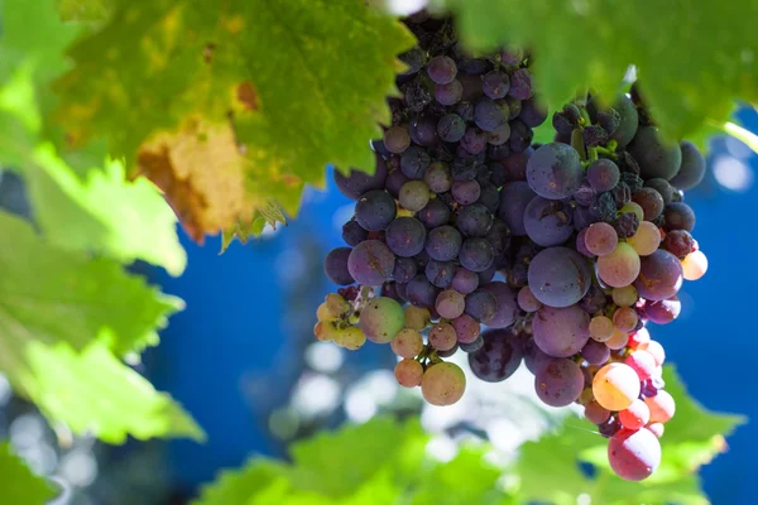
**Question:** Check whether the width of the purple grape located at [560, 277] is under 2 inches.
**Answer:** yep

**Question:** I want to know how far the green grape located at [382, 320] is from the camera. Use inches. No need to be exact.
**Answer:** 11

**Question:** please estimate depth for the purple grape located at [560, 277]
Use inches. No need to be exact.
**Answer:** 11

